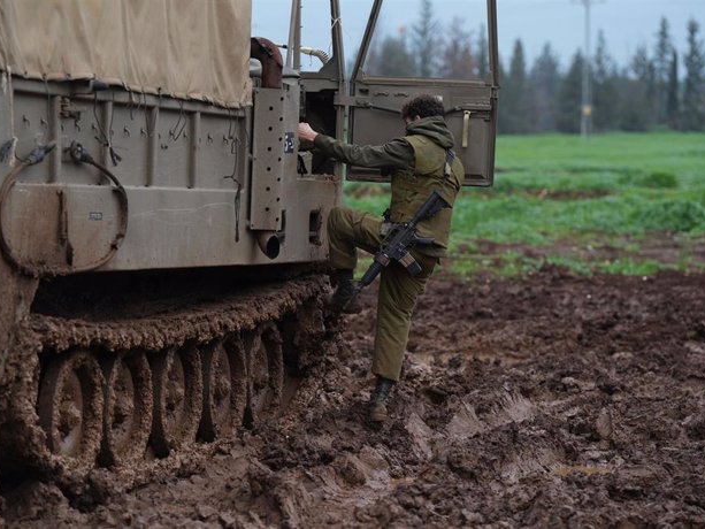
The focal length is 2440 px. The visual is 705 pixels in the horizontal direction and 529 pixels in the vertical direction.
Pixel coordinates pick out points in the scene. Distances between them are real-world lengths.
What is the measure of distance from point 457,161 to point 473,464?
2972 mm

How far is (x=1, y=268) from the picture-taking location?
10.5 metres

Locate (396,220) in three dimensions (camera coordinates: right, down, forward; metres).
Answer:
(0.28, -0.28, 15.48)

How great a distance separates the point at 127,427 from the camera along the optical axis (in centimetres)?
1298

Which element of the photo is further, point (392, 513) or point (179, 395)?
point (179, 395)

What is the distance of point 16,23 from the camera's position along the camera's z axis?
34.7 feet

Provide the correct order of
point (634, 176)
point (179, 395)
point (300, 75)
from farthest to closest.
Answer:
point (634, 176)
point (300, 75)
point (179, 395)

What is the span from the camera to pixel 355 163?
1526 cm

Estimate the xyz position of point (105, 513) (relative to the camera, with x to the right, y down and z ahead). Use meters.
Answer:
(-1.11, 1.12, 11.00)

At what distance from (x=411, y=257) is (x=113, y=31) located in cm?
407

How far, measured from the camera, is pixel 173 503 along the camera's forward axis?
1190 centimetres

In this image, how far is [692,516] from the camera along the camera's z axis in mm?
11371

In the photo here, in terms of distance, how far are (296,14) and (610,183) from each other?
43.3m

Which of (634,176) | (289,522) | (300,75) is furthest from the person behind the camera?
(634,176)

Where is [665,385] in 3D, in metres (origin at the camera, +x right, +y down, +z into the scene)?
(2.40, 0.93, 18.78)

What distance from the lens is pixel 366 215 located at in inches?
622

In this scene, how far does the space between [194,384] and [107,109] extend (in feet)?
9.01

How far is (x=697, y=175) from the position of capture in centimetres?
6806

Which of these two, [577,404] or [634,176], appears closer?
[577,404]

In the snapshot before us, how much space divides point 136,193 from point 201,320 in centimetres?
181

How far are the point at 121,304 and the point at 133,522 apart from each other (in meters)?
2.85

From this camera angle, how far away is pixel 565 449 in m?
14.4

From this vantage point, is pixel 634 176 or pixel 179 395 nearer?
pixel 179 395
